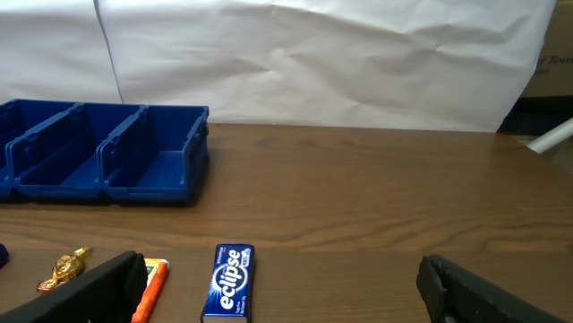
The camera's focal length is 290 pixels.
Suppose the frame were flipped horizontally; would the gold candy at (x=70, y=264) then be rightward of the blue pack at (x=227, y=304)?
Yes.
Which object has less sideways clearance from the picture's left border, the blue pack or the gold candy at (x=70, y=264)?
The gold candy.
